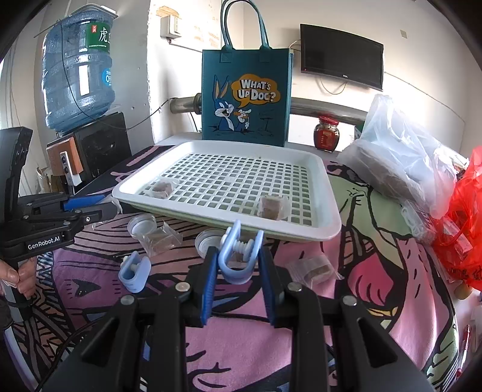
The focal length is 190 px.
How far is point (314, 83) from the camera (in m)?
1.211
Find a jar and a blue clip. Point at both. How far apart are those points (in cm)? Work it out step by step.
Jar: at (327, 134), depth ≈ 47.0 cm
Blue clip: at (231, 244), depth ≈ 11.5 cm
Offset in the image plane ≈ 34.8 cm
Depth offset = 47.0 - 11.5 = 35.5 cm
Total distance = √(offset in the image plane² + depth offset²) = √(34.8² + 35.5²) = 49.7 cm
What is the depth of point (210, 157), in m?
0.391
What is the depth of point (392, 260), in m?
0.167
